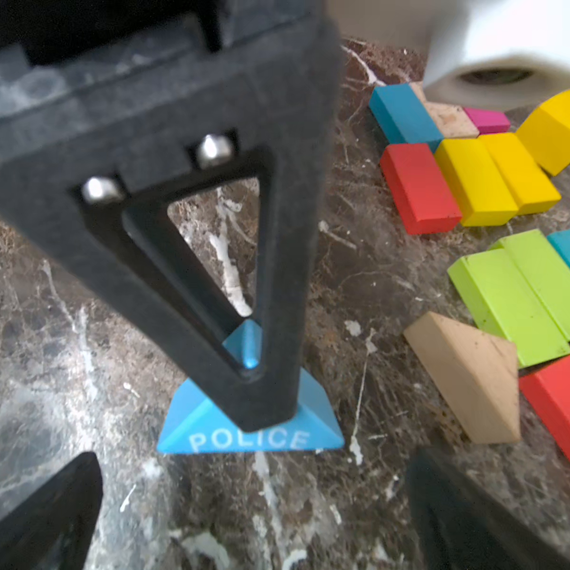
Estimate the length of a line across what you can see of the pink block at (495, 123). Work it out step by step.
Physical size ~ 2.8 cm
Edges: (471, 120), (510, 125)
Apparent size = sqrt((510 - 471)**2 + (125 - 120)**2) = 39 px
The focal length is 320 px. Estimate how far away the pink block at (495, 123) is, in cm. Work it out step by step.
Distance = focal length * physical size / apparent size = 320 * 2.8 / 39 = 23.0 cm
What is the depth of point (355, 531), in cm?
13.5
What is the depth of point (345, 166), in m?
0.23
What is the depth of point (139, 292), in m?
0.07
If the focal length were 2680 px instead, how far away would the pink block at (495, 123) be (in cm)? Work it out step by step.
Distance = focal length * physical size / apparent size = 2680 * 2.8 / 39 = 192.4 cm
